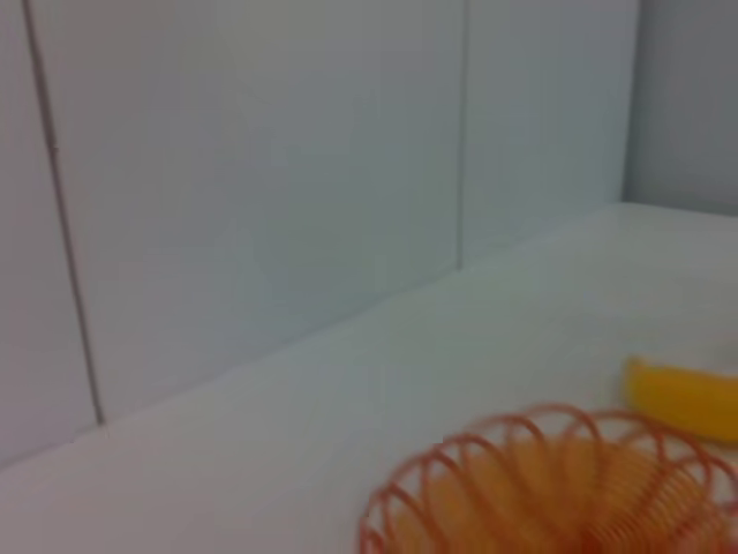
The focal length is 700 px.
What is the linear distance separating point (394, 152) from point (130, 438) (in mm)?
315

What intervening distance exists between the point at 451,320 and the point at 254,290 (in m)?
0.177

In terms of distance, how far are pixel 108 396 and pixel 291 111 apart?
233mm

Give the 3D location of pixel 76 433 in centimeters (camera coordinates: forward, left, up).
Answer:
(44.9, 18.0, -9.7)

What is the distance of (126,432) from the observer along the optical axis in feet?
1.475

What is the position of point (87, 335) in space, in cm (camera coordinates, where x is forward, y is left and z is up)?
(43.6, 16.9, -3.4)

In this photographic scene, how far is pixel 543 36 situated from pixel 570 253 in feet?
0.752

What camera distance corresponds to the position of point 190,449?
427 millimetres

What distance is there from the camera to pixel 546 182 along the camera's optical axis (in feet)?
2.662

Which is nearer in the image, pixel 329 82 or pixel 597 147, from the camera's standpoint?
pixel 329 82

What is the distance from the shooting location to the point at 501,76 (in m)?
0.695

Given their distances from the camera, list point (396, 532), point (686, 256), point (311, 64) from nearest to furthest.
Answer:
1. point (396, 532)
2. point (311, 64)
3. point (686, 256)

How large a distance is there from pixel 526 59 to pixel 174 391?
1.586 feet

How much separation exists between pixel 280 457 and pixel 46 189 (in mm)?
202

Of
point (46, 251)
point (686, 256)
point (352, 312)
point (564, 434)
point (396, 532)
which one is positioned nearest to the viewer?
point (396, 532)

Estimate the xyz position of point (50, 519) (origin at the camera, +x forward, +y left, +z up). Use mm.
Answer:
(369, 162, -125)

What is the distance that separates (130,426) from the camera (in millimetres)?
456

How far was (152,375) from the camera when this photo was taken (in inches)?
18.83

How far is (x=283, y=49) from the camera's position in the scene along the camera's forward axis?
0.490 m

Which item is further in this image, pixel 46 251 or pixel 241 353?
pixel 241 353

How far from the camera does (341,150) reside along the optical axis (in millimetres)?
556

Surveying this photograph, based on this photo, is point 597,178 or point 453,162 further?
point 597,178

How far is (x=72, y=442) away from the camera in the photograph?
0.442 m
